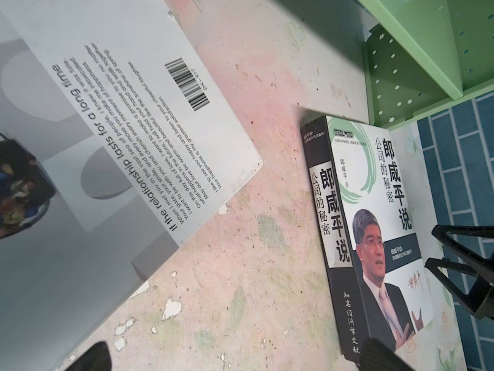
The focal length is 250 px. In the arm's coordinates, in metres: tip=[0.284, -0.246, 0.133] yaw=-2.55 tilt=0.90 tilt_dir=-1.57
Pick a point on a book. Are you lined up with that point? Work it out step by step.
Book: pixel (68, 147)
Spot straight below the gripper: (136, 311)
Error right in the image ≈ -0.058 m
Error up in the image ≈ 0.092 m
Image right, in the arm's axes = (cos(yaw), sin(yaw)) = (cos(-2.55), sin(-2.55)) = (-0.830, -0.558)
Image up, in the arm's axes = (-sin(yaw), cos(yaw)) = (0.558, -0.830)
Move = error right × image right + error up × image up = -0.058 × (-0.830, -0.558) + 0.092 × (0.558, -0.830) = (0.099, -0.044) m
Goal = tip + move = (0.284, -0.246) + (0.099, -0.044) = (0.383, -0.290) m
Length of the move = √(0.099² + (-0.044)²) = 0.108 m
Lined up (within 0.02 m)? 0.108 ≥ 0.02, so no
